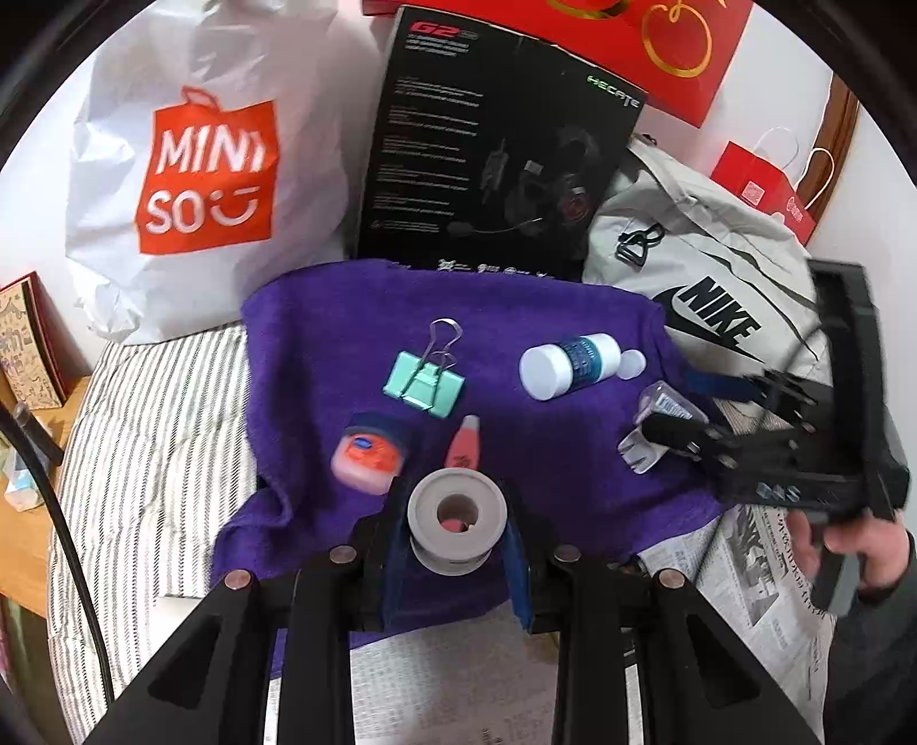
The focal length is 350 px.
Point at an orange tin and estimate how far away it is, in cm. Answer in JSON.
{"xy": [370, 456], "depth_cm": 16.3}
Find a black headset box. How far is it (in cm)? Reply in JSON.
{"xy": [493, 149], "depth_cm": 21.6}
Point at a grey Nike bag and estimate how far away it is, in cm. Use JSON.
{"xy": [705, 287], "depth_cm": 27.0}
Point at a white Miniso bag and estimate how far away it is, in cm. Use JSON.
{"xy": [201, 172], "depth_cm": 11.3}
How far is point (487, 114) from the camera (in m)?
0.191
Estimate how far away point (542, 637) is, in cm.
14.3
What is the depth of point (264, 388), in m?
0.157
